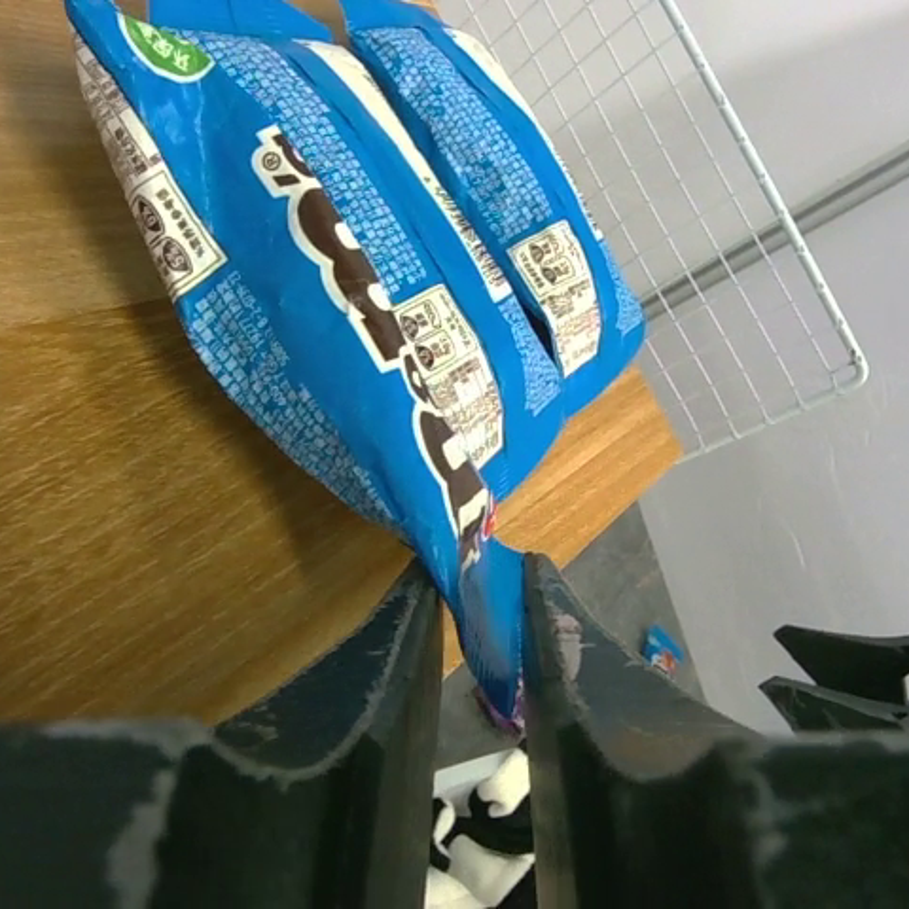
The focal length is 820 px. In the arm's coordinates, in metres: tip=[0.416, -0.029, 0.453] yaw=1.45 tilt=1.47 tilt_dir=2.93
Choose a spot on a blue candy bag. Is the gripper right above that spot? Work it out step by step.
Blue candy bag: at (326, 286)
Spot straight below the gripper: (377, 606)
Error right in the image: about -0.042 m
Error up in the image: about 0.032 m
Image right, in the arm's axes = (cos(yaw), sin(yaw)) = (cos(1.45), sin(1.45)) = (0.121, 0.993)
Image up, in the arm's axes = (-sin(yaw), cos(yaw)) = (-0.993, 0.121)
Move = error right * image right + error up * image up = -0.042 * (0.121, 0.993) + 0.032 * (-0.993, 0.121) = (-0.037, -0.038) m
Target = tip + move = (0.416, -0.029) + (-0.037, -0.038) = (0.379, -0.067) m
Distance to move = sqrt((-0.037)^2 + (-0.038)^2) = 0.053 m
Lined up (within 0.02 m)? 0.053 >= 0.02, so no
